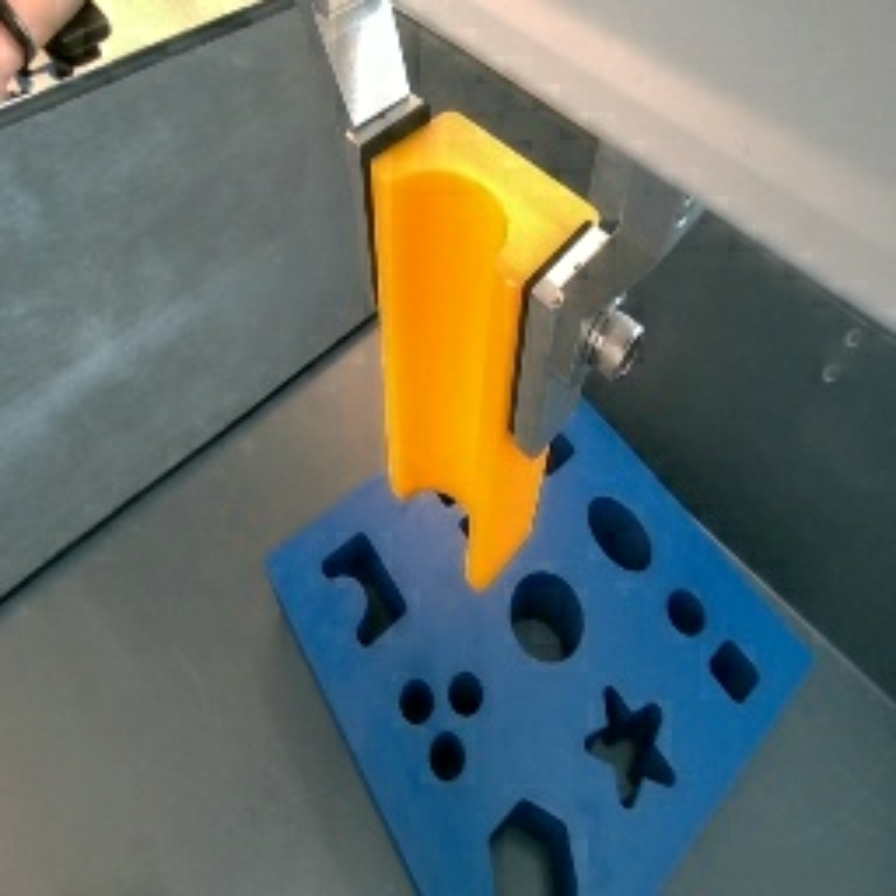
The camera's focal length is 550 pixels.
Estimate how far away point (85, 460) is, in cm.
38.1
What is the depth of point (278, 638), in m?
0.356
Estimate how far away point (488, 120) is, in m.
0.441
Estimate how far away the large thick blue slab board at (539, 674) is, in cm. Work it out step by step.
Physical span ≈ 24.2 cm
Opposite edges: (359, 761), (747, 574)
Span in pixels = √((747 - 359)² + (761 - 574)²) = 431 px
Distance from the camera = focal length · physical span / span in pixels = 550 · 24.2 / 431 = 30.9 cm
